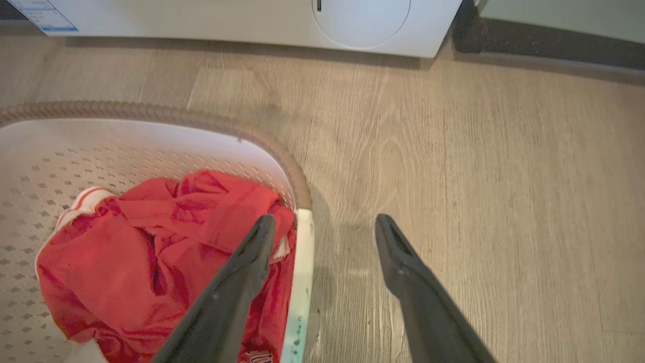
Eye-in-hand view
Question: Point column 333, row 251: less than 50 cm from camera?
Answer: Yes.

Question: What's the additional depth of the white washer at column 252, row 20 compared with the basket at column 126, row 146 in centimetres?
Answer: Around 9.4 cm.

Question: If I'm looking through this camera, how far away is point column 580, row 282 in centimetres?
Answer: Around 27.9 cm.

